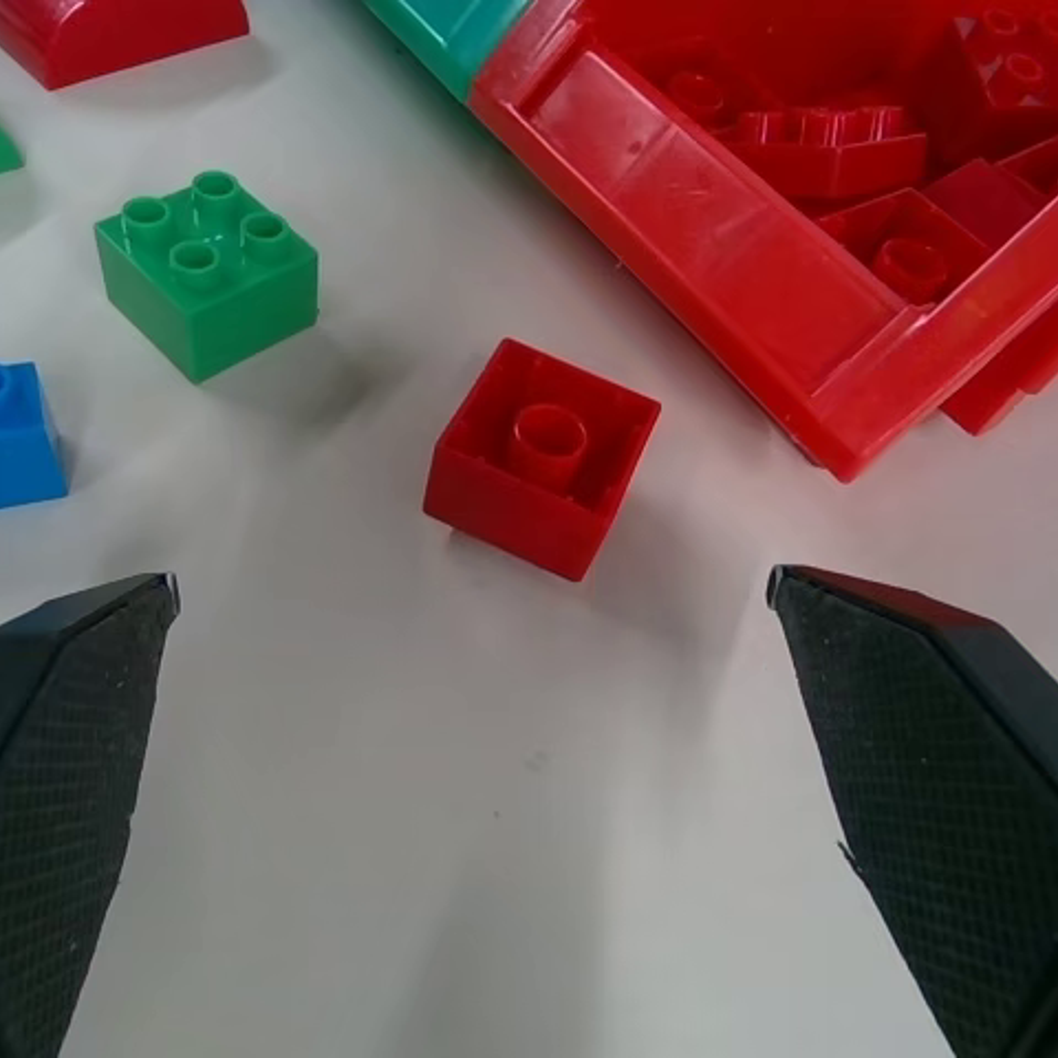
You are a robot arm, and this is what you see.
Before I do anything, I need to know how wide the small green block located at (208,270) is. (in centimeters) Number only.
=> 3.8
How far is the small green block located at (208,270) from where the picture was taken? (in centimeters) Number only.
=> 16.5
